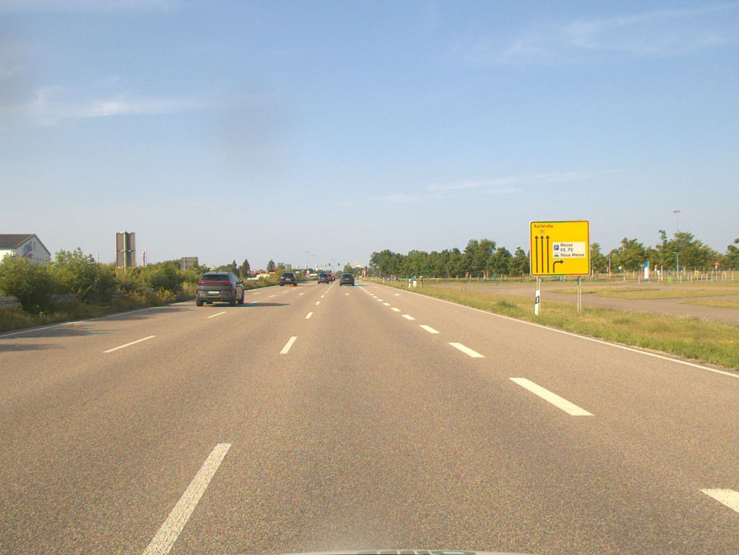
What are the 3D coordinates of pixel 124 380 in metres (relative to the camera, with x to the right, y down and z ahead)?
(-3.59, 1.44, 10.95)

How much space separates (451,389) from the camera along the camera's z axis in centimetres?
1017

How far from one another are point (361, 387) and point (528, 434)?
3.49 meters

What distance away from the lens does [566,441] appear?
23.1ft

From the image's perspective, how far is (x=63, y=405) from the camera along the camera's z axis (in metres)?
8.89

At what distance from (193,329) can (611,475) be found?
16919 mm

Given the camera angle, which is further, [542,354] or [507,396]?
[542,354]

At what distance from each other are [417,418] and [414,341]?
9.49 meters

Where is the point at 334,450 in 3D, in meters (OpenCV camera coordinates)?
(-0.31, 1.47, 6.67)

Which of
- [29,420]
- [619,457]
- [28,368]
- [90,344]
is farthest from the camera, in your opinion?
[90,344]

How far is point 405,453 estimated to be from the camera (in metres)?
6.56

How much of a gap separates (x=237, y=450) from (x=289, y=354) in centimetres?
811

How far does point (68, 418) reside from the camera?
7988 millimetres

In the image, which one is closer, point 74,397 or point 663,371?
point 74,397

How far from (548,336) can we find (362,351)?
6.34 m

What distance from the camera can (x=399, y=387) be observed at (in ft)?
34.1

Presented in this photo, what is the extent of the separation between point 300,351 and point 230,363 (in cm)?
234

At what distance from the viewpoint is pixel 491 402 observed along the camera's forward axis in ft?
30.2

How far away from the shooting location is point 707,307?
4442cm

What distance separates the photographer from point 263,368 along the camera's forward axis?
1244cm

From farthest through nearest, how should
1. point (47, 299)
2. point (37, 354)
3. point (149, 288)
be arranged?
point (149, 288)
point (47, 299)
point (37, 354)

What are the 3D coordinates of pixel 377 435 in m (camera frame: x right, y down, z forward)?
(0.08, 1.46, 7.28)

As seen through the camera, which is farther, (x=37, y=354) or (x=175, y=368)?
(x=37, y=354)
